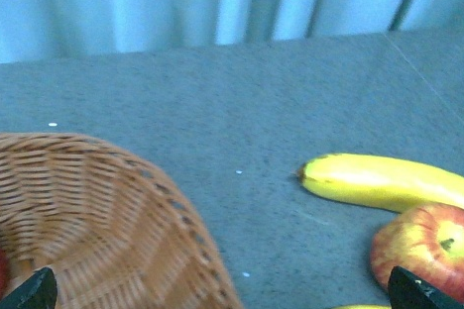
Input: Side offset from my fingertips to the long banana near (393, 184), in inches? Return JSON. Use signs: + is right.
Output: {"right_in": 6.2}
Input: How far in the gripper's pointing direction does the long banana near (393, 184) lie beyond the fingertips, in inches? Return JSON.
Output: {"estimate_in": 7.6}
